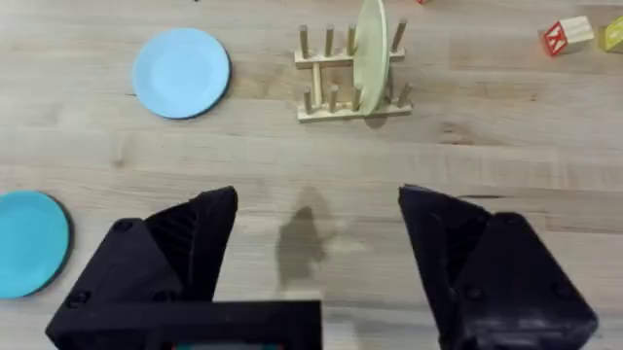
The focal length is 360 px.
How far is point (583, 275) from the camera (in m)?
0.367
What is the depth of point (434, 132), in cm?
40.2
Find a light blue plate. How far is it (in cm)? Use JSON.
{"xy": [180, 72], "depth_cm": 42.2}
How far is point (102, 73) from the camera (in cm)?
42.9
